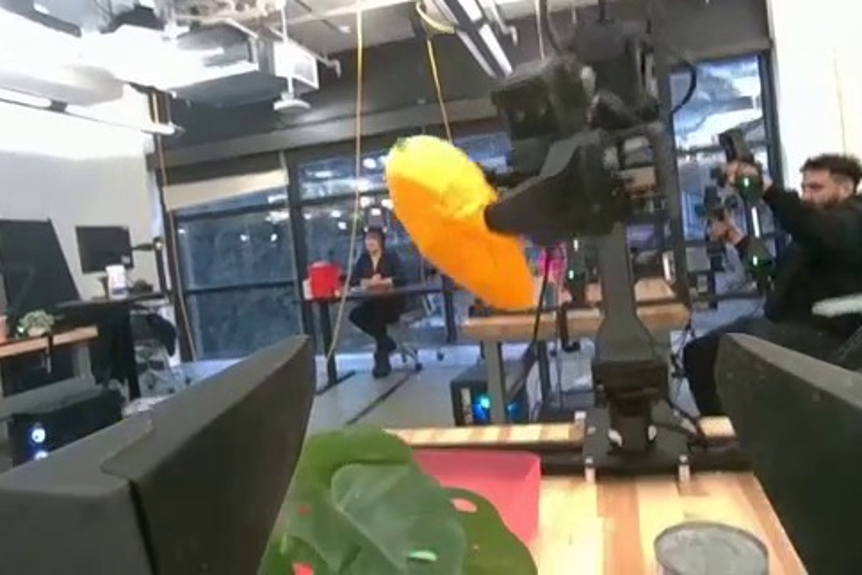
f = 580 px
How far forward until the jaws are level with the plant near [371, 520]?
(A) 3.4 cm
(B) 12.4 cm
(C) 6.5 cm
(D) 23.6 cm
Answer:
(C) 6.5 cm
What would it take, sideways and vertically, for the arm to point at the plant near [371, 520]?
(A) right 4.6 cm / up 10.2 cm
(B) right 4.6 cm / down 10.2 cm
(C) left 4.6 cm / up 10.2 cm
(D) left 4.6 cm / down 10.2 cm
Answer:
(D) left 4.6 cm / down 10.2 cm
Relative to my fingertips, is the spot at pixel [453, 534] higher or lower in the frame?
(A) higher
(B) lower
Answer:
(B) lower
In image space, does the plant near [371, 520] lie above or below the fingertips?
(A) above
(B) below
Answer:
(B) below
